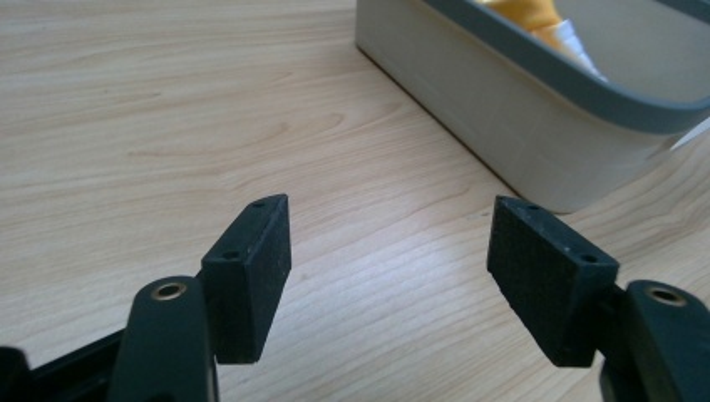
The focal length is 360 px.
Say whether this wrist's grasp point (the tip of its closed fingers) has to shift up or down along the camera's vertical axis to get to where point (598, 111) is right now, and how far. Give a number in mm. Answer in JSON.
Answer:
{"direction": "up", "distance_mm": 50}

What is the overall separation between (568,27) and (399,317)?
21.4 cm

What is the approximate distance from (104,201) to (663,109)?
0.908 feet

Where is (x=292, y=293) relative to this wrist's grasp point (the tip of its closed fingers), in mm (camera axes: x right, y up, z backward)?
(-41, -38, -65)

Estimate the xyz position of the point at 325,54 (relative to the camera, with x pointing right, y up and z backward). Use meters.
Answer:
(-0.026, 0.130, -0.321)

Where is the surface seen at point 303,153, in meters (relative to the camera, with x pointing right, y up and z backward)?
(-0.034, 0.032, -0.239)

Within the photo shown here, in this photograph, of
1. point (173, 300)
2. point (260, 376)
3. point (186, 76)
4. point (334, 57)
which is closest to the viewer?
point (173, 300)

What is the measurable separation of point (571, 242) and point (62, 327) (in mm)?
193

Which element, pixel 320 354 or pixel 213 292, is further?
pixel 320 354

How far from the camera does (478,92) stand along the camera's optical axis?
0.23m

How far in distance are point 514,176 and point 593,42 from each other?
19.0cm

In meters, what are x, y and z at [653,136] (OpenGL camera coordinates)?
(0.142, 0.031, -0.171)

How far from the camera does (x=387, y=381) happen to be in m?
0.16

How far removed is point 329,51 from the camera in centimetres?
32.6

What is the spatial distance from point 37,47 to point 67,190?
154 millimetres

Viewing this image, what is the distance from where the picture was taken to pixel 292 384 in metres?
0.15

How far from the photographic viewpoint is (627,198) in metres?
0.25

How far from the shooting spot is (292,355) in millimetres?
161

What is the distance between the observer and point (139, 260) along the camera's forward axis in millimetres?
177

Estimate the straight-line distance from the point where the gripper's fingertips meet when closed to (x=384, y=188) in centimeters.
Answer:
11.8

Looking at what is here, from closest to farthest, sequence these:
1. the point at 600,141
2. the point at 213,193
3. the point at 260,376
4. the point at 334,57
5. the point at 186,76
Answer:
the point at 260,376
the point at 600,141
the point at 213,193
the point at 186,76
the point at 334,57

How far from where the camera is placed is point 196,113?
25.0 centimetres

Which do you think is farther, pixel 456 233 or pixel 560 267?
pixel 456 233

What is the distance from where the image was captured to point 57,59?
265 millimetres

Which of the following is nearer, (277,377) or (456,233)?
(277,377)

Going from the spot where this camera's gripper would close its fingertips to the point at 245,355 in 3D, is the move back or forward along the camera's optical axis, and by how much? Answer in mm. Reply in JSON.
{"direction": "back", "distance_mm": 39}

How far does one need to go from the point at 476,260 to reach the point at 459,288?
2.2cm
